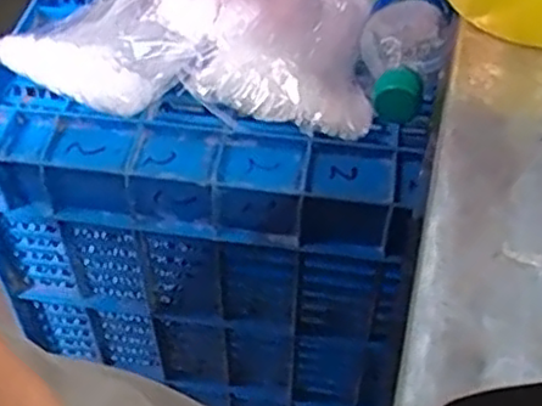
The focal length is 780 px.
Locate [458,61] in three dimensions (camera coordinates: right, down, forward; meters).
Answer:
(0.106, -0.079, 0.444)

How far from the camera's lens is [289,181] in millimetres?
531

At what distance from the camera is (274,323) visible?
628 mm

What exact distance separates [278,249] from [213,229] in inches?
1.91

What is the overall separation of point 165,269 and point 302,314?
0.113m

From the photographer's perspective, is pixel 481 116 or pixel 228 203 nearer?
pixel 481 116

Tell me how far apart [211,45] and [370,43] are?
11.8 centimetres

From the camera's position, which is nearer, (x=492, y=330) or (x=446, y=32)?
(x=492, y=330)

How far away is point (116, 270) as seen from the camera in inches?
23.95

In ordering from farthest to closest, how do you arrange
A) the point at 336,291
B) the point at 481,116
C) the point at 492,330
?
the point at 336,291 > the point at 481,116 > the point at 492,330

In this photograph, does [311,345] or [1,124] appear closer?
[1,124]

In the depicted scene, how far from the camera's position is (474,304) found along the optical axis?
326 millimetres

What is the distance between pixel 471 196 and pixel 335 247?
0.186 metres

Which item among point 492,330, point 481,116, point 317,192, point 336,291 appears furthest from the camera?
point 336,291

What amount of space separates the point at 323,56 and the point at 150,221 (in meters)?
0.178

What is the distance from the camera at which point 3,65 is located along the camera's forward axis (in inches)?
22.92

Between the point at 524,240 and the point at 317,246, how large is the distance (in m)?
0.211

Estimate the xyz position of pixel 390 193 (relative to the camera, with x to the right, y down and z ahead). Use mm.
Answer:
(78, -6, 513)

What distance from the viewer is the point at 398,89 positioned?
0.506m

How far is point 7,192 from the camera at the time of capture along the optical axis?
0.556 meters

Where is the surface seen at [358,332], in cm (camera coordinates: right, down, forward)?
(7.0, 10.4, 61.9)

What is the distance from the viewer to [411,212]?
1.651 feet

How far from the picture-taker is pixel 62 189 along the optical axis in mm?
548
